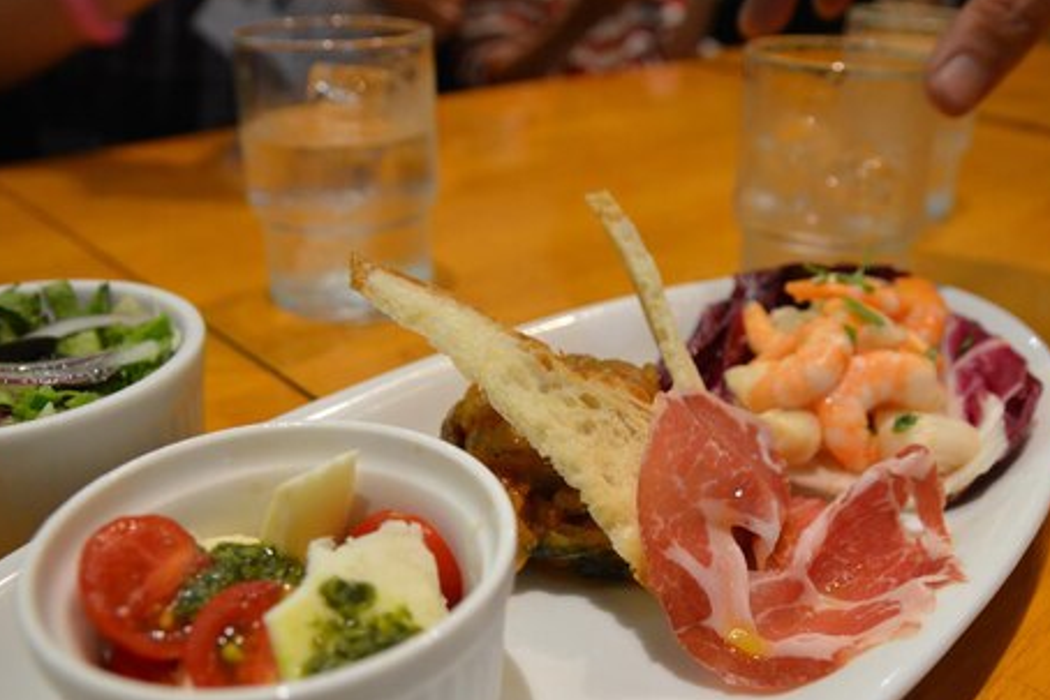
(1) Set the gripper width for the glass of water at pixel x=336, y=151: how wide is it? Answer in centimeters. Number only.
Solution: 5.9
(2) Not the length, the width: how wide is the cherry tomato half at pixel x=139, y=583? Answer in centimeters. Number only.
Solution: 2.4
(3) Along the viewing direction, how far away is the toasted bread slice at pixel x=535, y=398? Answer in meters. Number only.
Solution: 0.277
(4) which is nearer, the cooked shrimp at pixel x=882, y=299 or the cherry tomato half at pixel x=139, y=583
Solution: cherry tomato half
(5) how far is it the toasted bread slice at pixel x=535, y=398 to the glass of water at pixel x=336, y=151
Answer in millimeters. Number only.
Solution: 175
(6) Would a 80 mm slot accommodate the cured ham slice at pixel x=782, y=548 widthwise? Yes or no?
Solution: Yes.
